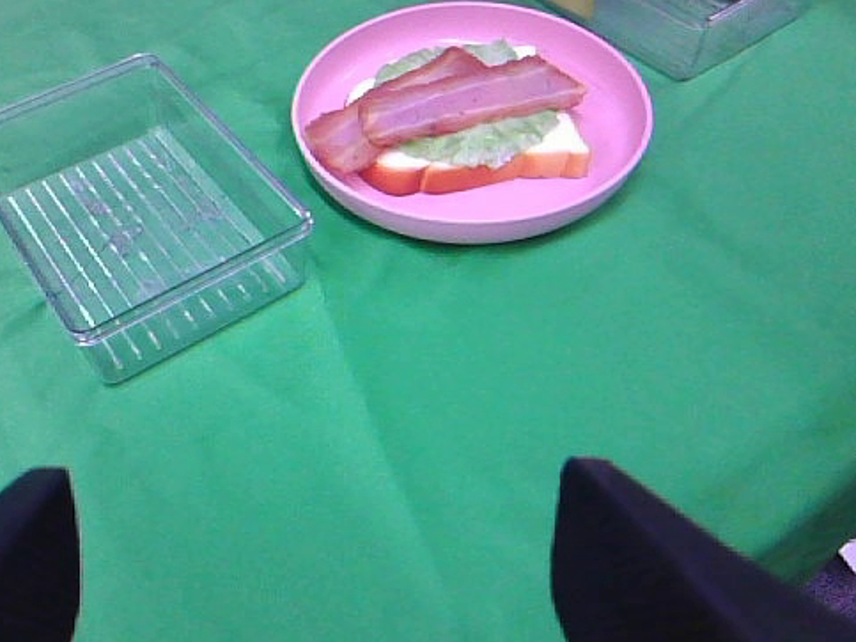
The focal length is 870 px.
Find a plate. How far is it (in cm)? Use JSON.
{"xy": [511, 210], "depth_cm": 50.0}
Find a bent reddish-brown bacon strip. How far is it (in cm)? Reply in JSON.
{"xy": [521, 86], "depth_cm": 52.7}
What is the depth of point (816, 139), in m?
0.53
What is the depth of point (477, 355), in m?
0.44
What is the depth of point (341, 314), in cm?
46.3
